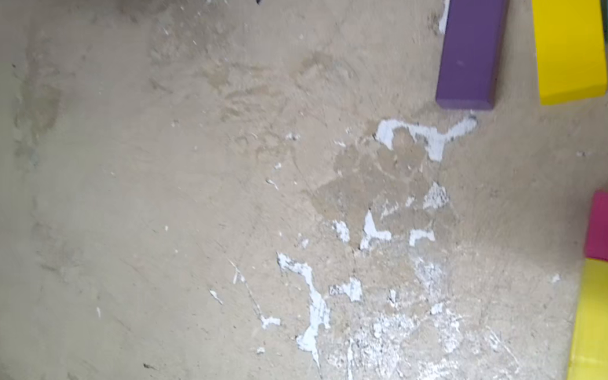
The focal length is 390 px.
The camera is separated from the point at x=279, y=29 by 29.4 cm.
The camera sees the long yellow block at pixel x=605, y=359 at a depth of 14.3 cm.
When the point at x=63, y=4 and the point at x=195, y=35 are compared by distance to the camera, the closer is the point at x=195, y=35.
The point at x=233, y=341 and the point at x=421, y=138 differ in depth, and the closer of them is the point at x=421, y=138.
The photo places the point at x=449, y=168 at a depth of 21.0 cm.
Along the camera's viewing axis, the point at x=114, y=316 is 36.6 cm out.
